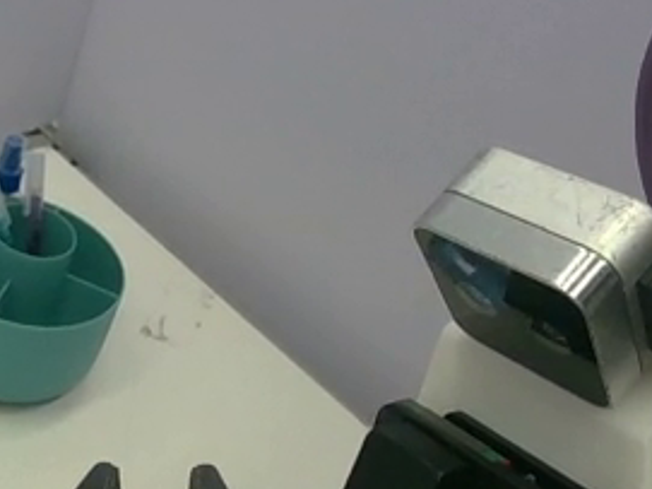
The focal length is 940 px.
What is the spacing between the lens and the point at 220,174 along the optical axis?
92.0cm

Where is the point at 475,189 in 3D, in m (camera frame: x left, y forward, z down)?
(-0.028, 0.188, -0.010)

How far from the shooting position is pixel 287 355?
89.7cm

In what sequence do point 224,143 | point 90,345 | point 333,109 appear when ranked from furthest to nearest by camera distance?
1. point 224,143
2. point 333,109
3. point 90,345

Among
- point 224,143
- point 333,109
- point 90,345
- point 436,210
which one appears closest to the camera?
point 436,210

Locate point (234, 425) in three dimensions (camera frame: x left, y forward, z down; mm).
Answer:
(74, 751, 146)

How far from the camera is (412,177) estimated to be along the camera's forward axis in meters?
0.81

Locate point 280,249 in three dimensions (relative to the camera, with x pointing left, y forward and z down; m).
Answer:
(0.044, 0.897, 0.006)

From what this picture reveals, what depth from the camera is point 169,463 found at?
0.69 m

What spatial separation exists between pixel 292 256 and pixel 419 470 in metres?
0.70

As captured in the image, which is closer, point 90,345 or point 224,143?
point 90,345

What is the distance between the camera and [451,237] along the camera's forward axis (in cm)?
18.2

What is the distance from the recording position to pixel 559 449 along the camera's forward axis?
19.8 centimetres

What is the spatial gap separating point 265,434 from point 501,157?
1.968 feet

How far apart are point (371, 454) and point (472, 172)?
2.42 inches

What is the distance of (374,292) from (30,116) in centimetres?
41.5

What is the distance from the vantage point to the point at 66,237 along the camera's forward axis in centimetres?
66.3

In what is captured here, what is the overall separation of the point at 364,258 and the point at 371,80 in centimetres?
15.2

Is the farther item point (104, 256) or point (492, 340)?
point (104, 256)

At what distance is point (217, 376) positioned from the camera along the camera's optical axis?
31.14 inches

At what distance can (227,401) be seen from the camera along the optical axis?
0.77 m

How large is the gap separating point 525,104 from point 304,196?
0.22 meters
